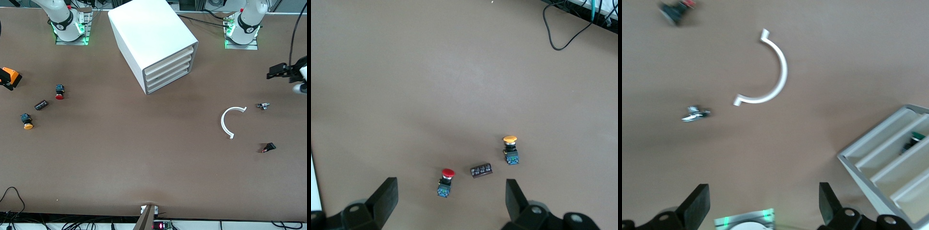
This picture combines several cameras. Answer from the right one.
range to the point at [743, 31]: 43.3 centimeters.
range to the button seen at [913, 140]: 51.0 centimeters.
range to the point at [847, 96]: 54.3 centimeters.
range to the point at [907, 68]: 55.1 centimeters.
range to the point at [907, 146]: 51.9 centimeters.
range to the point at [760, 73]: 47.3 centimeters.
